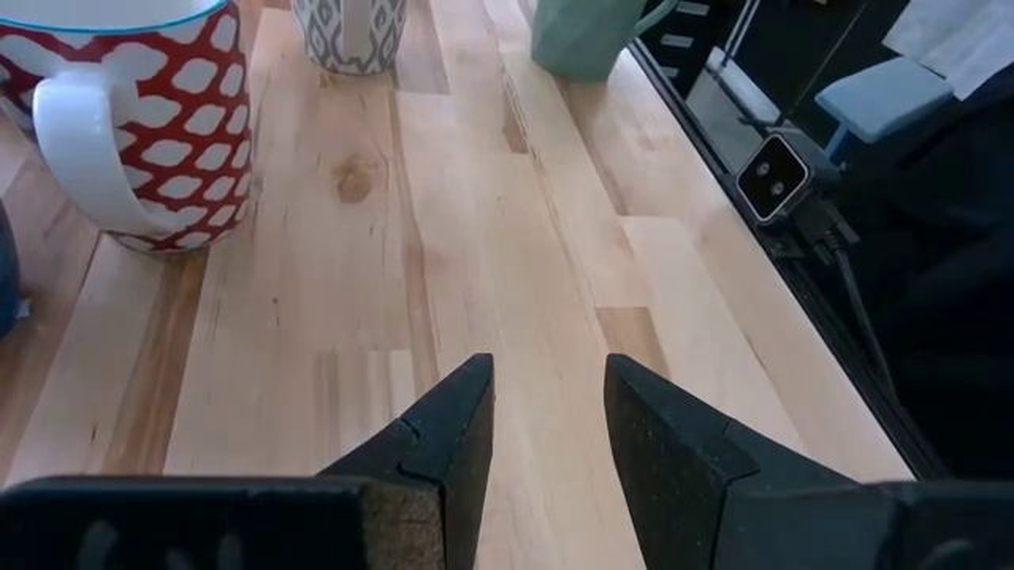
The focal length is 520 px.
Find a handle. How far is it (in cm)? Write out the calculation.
Pixel: (72, 108)
Endpoints: (56, 76), (130, 232)
Span in the image = sqrt((130 - 56)^2 + (232 - 76)^2) = 173 px
Actual span ≈ 5.1 cm
Depth = focal length * actual span / span in the image = 520 * 5.1 / 173 = 15.3 cm
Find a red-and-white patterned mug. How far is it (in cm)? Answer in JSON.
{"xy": [124, 92], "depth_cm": 16.0}
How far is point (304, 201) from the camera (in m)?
0.267
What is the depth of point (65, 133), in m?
0.144
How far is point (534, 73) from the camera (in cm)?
40.8
